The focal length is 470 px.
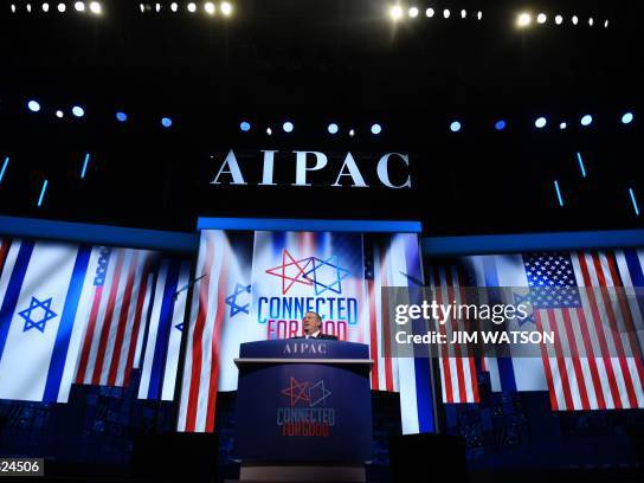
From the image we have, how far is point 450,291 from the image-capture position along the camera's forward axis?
6.50 meters

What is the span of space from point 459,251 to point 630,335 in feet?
7.62

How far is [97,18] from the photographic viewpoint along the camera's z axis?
201 inches

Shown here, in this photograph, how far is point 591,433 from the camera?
602cm

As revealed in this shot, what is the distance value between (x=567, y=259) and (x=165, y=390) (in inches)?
224

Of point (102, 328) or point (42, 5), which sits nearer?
point (42, 5)

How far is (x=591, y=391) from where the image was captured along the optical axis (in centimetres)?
574

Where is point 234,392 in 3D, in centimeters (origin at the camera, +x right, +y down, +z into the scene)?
(-104, 181, 555)

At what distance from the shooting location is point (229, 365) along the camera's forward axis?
222 inches

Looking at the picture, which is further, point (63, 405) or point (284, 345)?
point (63, 405)

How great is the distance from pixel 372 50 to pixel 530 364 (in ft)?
14.3

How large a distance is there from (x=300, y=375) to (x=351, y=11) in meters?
4.13

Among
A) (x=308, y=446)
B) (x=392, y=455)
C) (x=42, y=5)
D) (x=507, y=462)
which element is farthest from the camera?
(x=507, y=462)

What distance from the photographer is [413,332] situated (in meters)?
5.89

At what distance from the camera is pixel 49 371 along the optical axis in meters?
5.61

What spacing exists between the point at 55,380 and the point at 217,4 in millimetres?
4782

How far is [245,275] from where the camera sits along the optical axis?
610 centimetres

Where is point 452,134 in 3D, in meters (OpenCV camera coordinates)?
(1.68, -1.38, 6.00)

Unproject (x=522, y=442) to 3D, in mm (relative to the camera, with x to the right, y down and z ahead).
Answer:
(4929, 4934, 11494)

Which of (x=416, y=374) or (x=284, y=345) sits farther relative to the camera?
(x=416, y=374)

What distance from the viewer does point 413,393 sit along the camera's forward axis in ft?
18.2

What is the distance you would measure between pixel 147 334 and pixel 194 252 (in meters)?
1.25

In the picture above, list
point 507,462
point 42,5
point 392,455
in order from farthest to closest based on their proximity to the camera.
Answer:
point 507,462
point 42,5
point 392,455
